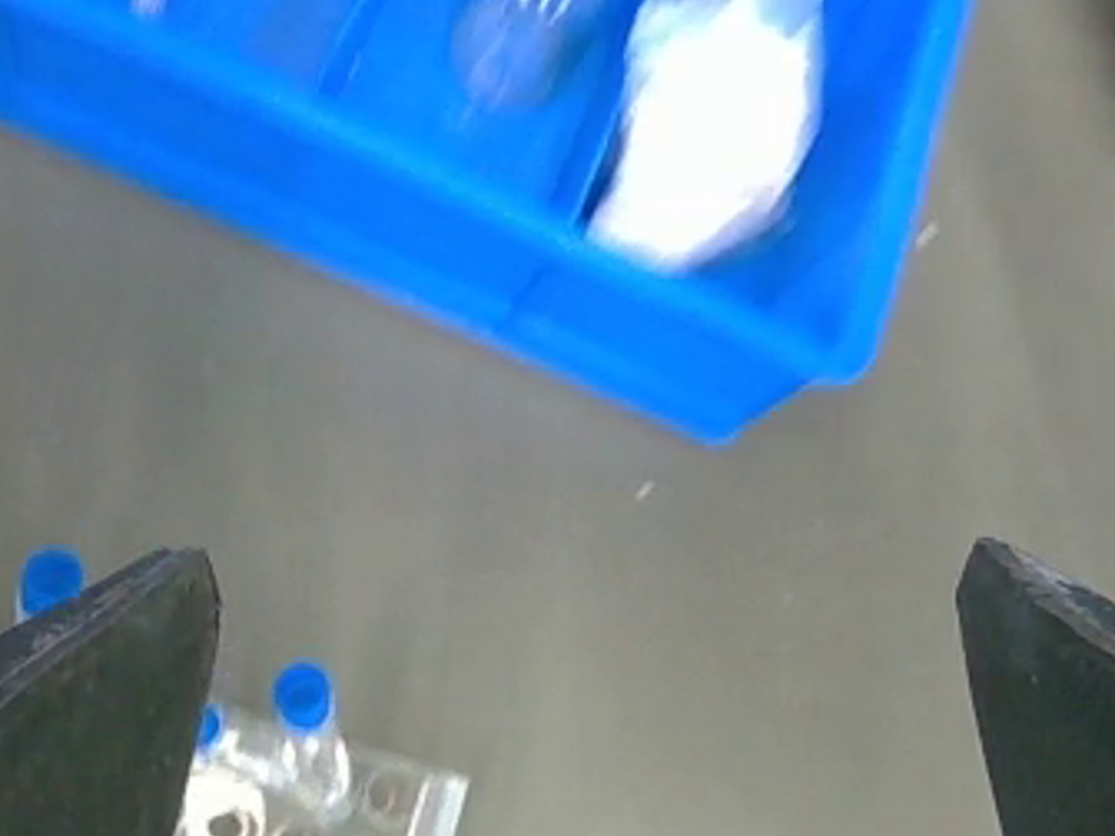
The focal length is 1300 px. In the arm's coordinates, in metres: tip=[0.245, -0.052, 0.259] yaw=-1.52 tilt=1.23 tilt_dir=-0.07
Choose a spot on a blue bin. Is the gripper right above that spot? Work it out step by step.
Blue bin: pixel (287, 97)
Spot straight below the gripper: (329, 744)
Gap right in the picture ≈ -0.029 m
Gap up in the picture ≈ 0.158 m
Picture right, in the arm's axes = (cos(yaw), sin(yaw)) = (cos(-1.52), sin(-1.52)) = (0.051, -0.999)
Picture up, in the arm's axes = (-sin(yaw), cos(yaw)) = (0.999, 0.051)
Move = gap right × picture right + gap up × picture up = -0.029 × (0.051, -0.999) + 0.158 × (0.999, 0.051) = (0.156, 0.037) m
New position = tip + move = (0.245, -0.052) + (0.156, 0.037) = (0.401, -0.015) m
Distance to move = √(0.156² + 0.037²) = 0.160 m
Lined up (within 0.02 m)? 0.160 ≥ 0.02, so no
